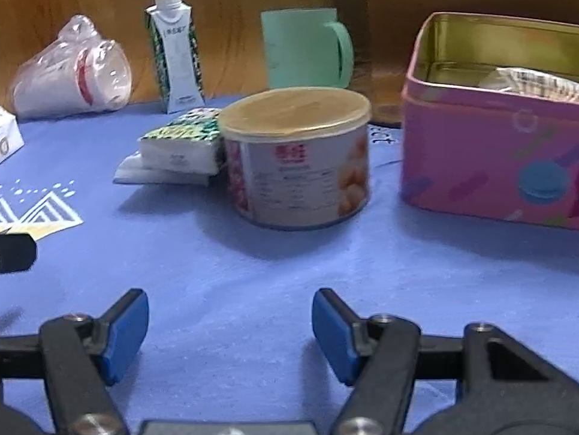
Estimate depth: the can.
A) 2.06 m
B) 0.21 m
C) 0.96 m
D) 0.45 m
B
open gripper how much for the can?
A) 0.32 m
B) 0.15 m
C) 0.68 m
D) 0.07 m
D
